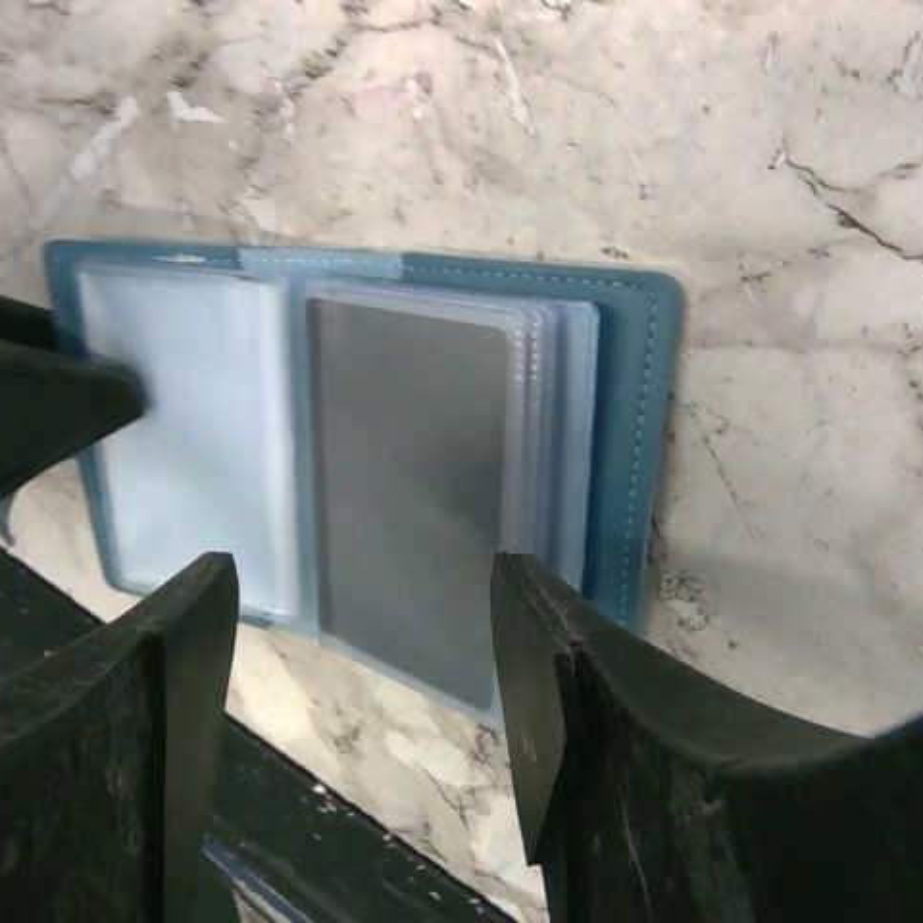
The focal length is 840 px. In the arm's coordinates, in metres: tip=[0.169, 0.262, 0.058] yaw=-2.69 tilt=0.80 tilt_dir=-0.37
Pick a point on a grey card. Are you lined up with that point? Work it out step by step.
Grey card: at (412, 399)
Going straight down, the gripper lands at: (456, 515)
Gap right in the picture ~ -0.011 m
Gap up in the picture ~ 0.024 m
Picture right, in the arm's axes = (cos(yaw), sin(yaw)) = (cos(-2.69), sin(-2.69)) = (-0.900, -0.436)
Picture up, in the arm's axes = (-sin(yaw), cos(yaw)) = (0.436, -0.900)
Move = gap right * picture right + gap up * picture up = -0.011 * (-0.900, -0.436) + 0.024 * (0.436, -0.900) = (0.020, -0.017) m
New position = tip + move = (0.169, 0.262) + (0.020, -0.017) = (0.189, 0.245) m
Distance to move = sqrt(0.020**2 + (-0.017)**2) = 0.026 m
Lined up (within 0.02 m)? 0.026 >= 0.02, so no
